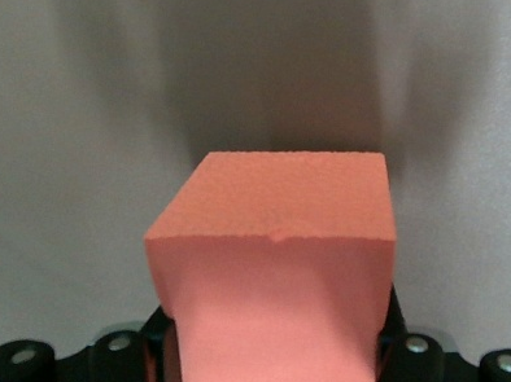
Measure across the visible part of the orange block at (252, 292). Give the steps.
Real span ~ 5.6 cm
Edges: (157, 292), (388, 292)
Apparent span = 388 - 157 = 231 px
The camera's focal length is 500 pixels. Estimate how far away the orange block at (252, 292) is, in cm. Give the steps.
Distance = focal length * real span / apparent span = 500 * 5.6 / 231 = 12.1 cm
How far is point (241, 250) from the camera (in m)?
0.12
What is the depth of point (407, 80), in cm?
15.9
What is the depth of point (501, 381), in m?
0.10
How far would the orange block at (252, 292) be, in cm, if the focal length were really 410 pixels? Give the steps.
Distance = focal length * real span / apparent span = 410 * 5.6 / 231 = 9.9 cm
